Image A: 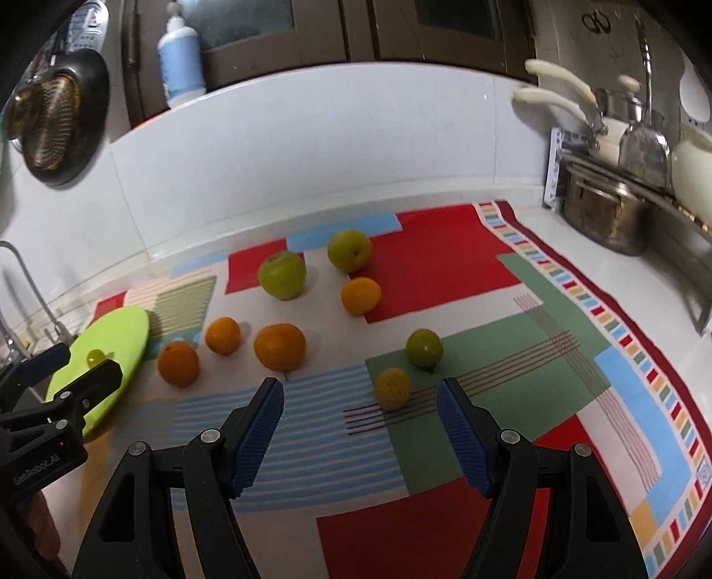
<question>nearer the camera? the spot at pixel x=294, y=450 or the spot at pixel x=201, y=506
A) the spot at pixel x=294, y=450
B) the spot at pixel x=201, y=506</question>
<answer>B) the spot at pixel x=201, y=506</answer>
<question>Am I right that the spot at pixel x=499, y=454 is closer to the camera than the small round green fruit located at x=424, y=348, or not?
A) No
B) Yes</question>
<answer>B) Yes</answer>
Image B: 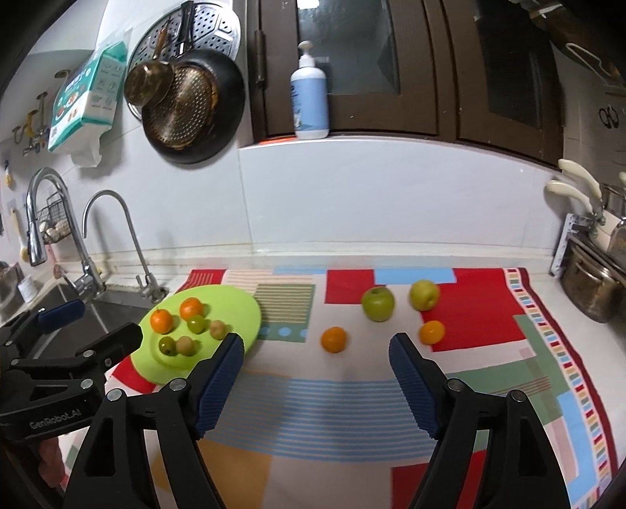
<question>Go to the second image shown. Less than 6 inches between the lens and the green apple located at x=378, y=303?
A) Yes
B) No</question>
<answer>B) No</answer>
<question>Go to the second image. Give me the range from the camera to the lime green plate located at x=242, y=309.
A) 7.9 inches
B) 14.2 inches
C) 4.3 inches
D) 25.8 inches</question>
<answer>B) 14.2 inches</answer>
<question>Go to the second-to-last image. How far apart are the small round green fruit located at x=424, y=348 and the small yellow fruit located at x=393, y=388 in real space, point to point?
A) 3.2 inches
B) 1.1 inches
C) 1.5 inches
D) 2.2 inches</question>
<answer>C) 1.5 inches</answer>
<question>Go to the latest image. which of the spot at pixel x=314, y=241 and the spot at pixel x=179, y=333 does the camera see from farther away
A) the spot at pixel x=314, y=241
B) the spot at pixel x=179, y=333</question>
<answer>A) the spot at pixel x=314, y=241</answer>
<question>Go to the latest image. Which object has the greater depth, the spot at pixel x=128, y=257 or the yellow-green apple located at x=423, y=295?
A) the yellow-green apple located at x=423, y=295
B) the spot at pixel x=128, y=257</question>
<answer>B) the spot at pixel x=128, y=257</answer>
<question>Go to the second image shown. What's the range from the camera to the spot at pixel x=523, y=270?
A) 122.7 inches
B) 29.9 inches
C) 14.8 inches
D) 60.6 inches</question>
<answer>C) 14.8 inches</answer>
